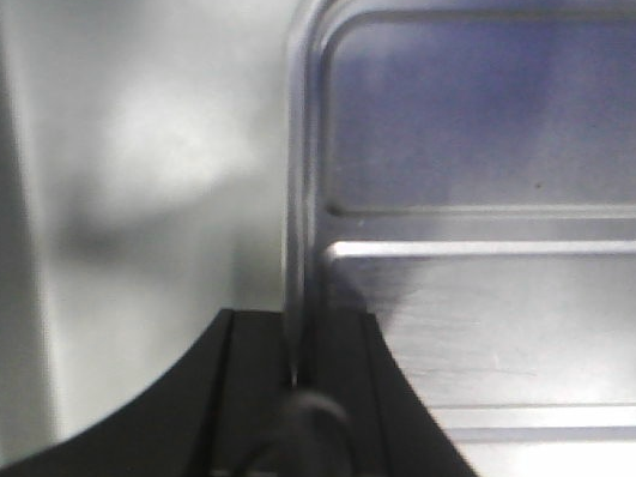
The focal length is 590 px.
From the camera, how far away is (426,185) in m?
0.125

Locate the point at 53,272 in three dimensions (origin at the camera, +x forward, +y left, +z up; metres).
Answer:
(0.131, 0.060, -0.008)

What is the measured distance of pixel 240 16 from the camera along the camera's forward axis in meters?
0.115

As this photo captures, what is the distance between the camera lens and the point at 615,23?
0.113m

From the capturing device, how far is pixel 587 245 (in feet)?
0.432

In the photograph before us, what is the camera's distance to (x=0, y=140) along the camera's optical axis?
0.391 ft

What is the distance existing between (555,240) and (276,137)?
64 mm

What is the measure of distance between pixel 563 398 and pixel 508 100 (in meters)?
0.074

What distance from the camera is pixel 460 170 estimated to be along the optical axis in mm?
123

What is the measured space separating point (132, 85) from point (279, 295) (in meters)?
0.056

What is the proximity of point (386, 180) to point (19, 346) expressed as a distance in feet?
0.295

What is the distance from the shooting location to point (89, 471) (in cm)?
6.1

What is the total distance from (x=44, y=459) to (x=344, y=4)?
0.290 feet

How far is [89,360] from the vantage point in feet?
0.455

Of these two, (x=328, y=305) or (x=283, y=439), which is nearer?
(x=283, y=439)

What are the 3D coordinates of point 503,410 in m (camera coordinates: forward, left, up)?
(0.146, -0.044, -0.041)

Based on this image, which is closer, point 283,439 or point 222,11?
point 283,439

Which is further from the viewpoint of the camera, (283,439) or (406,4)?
(406,4)

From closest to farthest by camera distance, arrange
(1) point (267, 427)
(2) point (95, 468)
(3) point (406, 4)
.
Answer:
(2) point (95, 468)
(1) point (267, 427)
(3) point (406, 4)

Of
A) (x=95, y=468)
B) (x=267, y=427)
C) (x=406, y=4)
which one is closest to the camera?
(x=95, y=468)

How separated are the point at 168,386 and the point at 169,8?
7.3 cm

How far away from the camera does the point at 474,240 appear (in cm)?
13.1

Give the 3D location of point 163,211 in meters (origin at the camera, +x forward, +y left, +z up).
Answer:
(0.127, 0.034, 0.006)
